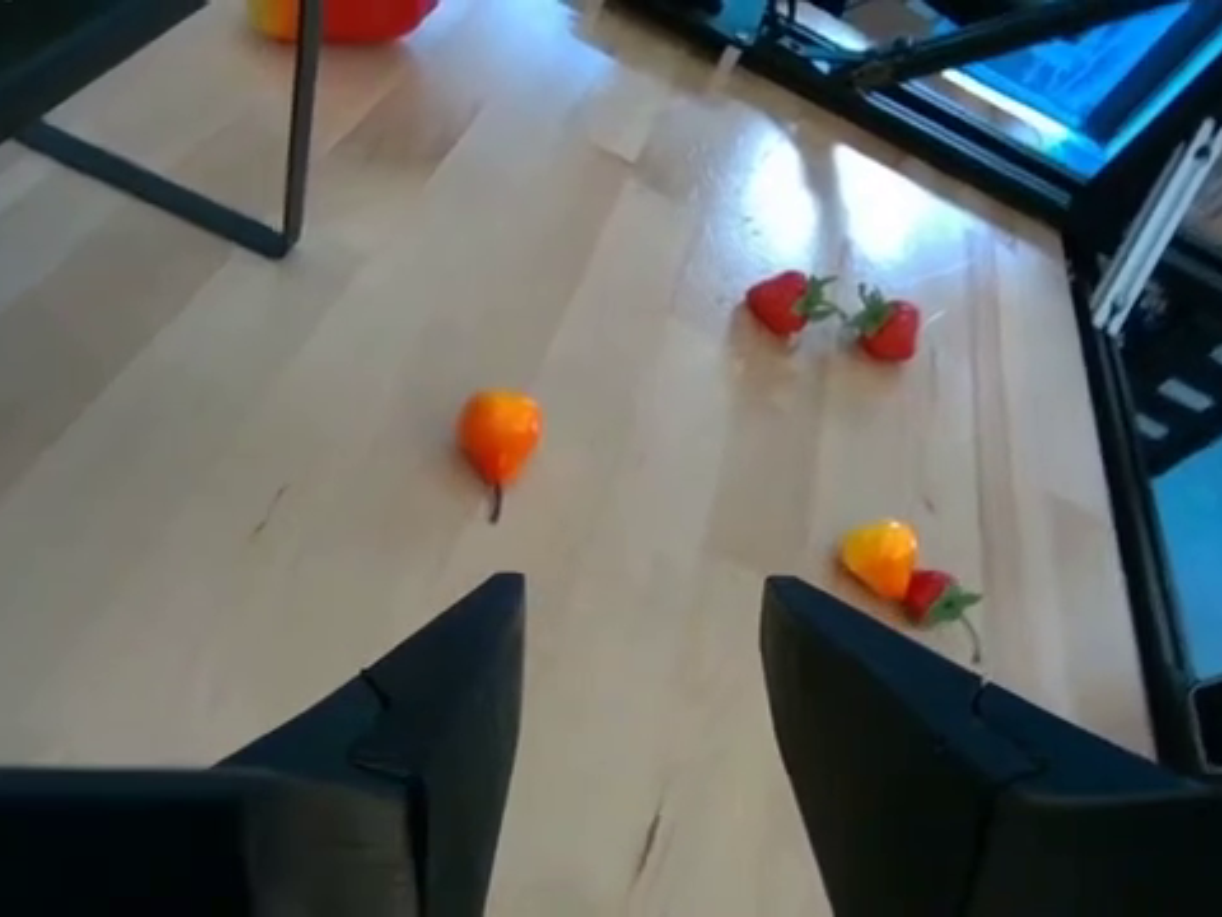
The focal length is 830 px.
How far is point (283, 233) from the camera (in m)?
0.354
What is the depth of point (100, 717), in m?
0.239
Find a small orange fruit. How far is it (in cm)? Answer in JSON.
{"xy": [497, 429], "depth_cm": 31.7}
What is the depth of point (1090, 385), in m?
0.544
